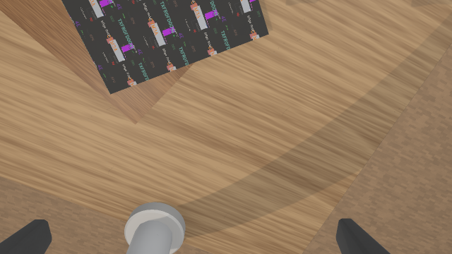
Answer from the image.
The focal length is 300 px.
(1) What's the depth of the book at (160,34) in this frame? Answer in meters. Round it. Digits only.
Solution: 0.36
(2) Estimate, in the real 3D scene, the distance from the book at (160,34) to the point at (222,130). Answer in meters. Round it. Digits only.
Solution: 0.15
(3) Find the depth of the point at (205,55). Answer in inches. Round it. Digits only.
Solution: 14
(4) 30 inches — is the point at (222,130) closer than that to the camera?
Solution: Yes
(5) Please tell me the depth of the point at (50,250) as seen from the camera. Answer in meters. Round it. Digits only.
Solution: 1.25
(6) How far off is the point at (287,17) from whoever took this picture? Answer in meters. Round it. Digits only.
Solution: 0.36
